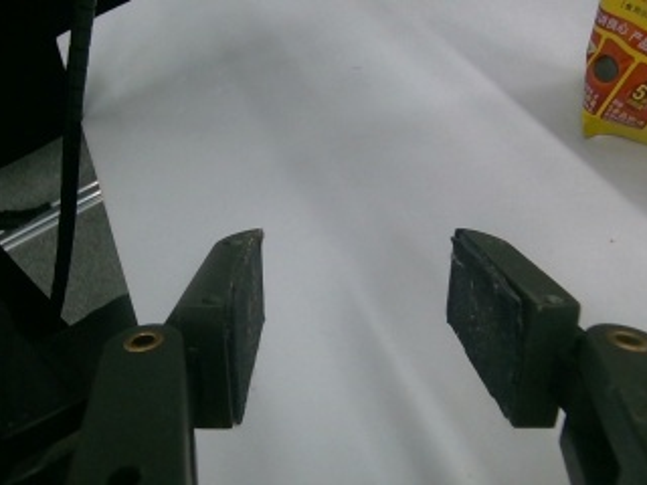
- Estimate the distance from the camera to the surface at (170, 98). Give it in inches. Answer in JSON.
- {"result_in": 10.7}
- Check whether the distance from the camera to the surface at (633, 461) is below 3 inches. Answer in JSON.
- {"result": true}
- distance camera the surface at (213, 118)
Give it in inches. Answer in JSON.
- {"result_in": 10.1}
